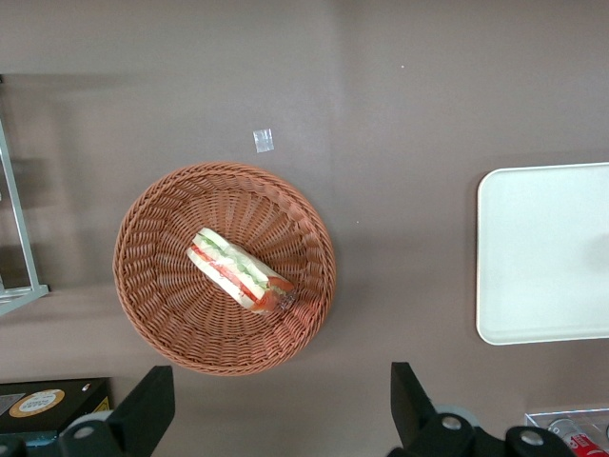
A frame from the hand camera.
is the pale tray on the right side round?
No, it's rectangular with rounded corners.
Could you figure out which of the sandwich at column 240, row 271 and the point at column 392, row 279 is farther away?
the point at column 392, row 279
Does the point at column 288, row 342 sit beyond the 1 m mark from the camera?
nope
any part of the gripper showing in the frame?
Yes, at the bottom edge.
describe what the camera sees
An overhead view of a grey surface with a wrapped sandwich in a round wicker basket, a pale tray on the right, a black box at lower left, a red can at lower right and dark gripper fingers along the bottom edge.
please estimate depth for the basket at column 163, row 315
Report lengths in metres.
0.533 m
